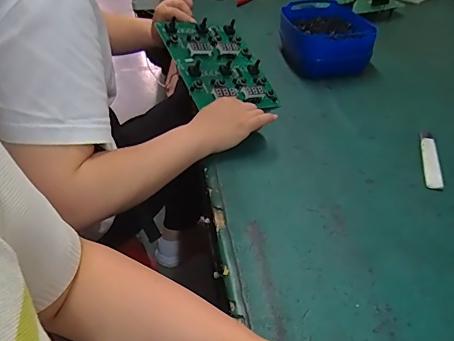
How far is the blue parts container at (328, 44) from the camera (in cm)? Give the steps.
Opposite edges: (279, 38), (376, 38)
Physical span ≈ 19.8 cm
Span in pixels = 376 − 279 = 97 px
Focal length ≈ 400 px
Depth = focal length × physical span ÷ span in pixels = 400 × 19.8 ÷ 97 = 81.6 cm
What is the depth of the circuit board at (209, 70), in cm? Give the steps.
Opposite edges: (156, 23), (279, 106)
Physical span ≈ 25.6 cm
Span in pixels = √((279 − 156)² + (106 − 23)²) = 148 px
Depth = focal length × physical span ÷ span in pixels = 400 × 25.6 ÷ 148 = 69.2 cm
